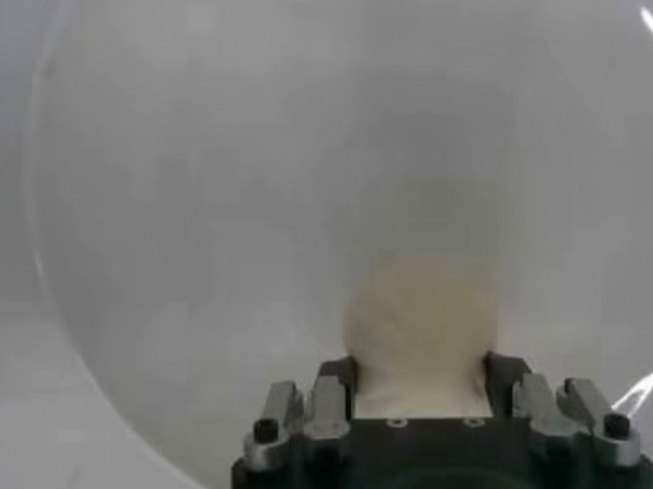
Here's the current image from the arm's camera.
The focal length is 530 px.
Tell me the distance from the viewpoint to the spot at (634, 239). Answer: About 25.6 cm from the camera.
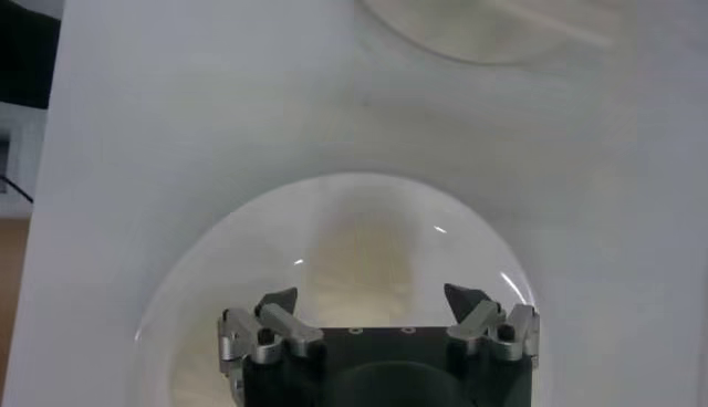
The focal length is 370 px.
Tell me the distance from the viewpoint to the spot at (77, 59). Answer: About 24.9 cm from the camera.
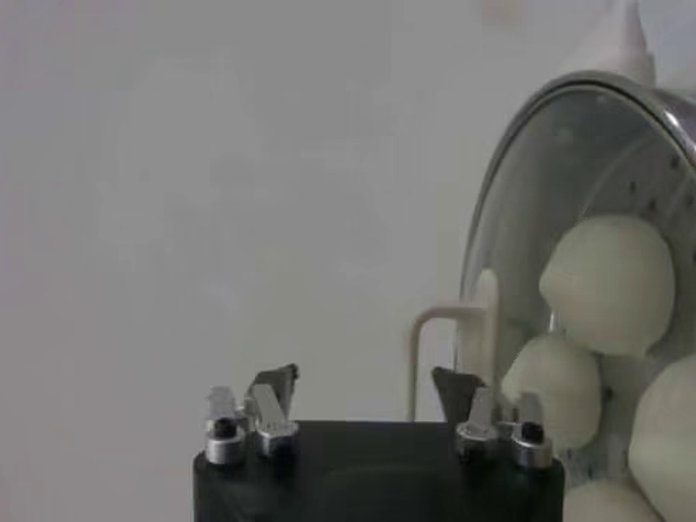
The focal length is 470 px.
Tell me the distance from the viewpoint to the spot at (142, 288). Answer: About 56.2 cm from the camera.
